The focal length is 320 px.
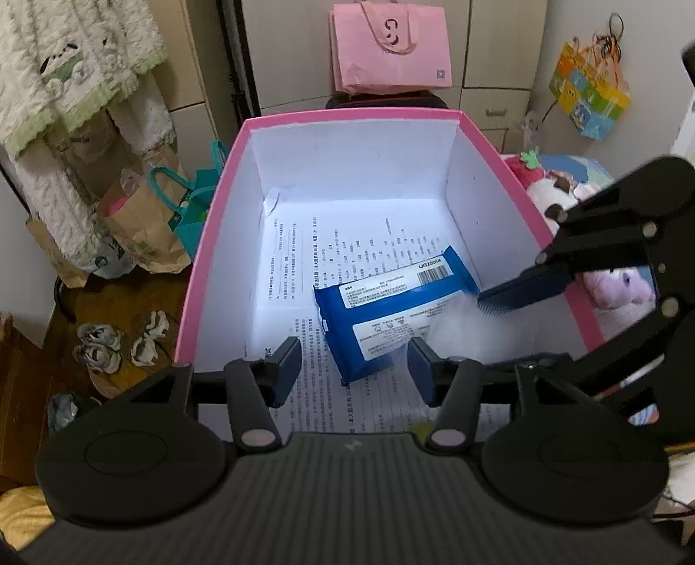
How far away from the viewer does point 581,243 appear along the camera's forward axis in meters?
0.12

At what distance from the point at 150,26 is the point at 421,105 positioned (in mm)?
788

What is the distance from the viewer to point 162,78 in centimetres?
77.2

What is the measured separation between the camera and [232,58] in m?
0.88

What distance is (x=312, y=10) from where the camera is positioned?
2.171 feet

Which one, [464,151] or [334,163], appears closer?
[464,151]

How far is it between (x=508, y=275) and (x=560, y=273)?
8.7 cm

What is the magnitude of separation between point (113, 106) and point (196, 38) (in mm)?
329

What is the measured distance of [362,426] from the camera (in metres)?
0.20

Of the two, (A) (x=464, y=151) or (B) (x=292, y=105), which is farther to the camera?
(B) (x=292, y=105)

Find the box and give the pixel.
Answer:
(216,243)

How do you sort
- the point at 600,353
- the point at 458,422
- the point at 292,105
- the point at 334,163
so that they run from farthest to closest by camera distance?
the point at 292,105 → the point at 334,163 → the point at 600,353 → the point at 458,422

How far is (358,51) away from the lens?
698 mm

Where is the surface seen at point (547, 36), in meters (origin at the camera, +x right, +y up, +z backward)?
(0.723, 0.856, -0.793)

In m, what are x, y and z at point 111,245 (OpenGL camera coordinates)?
(-0.762, 0.073, -0.827)

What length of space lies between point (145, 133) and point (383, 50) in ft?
2.45

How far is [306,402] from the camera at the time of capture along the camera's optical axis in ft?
0.69

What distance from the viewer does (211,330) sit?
0.525 feet
